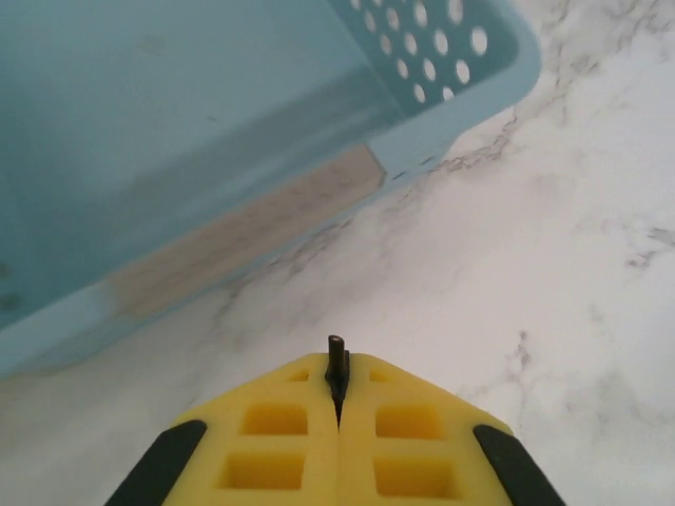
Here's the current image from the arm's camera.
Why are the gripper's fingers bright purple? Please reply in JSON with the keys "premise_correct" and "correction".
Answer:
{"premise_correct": false, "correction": "The gripper's fingers are yellow, not purple."}
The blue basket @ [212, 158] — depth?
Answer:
20.0 cm
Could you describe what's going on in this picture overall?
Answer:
A light blue plastic basket with a beige strip along its near rim and holes in one end sits on a white surface with grey marble-like veining. At the bottom edge, a yellow gripper with its two fingers together appears to hold a small dark object at the tip.
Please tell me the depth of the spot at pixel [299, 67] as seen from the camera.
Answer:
21.2 cm
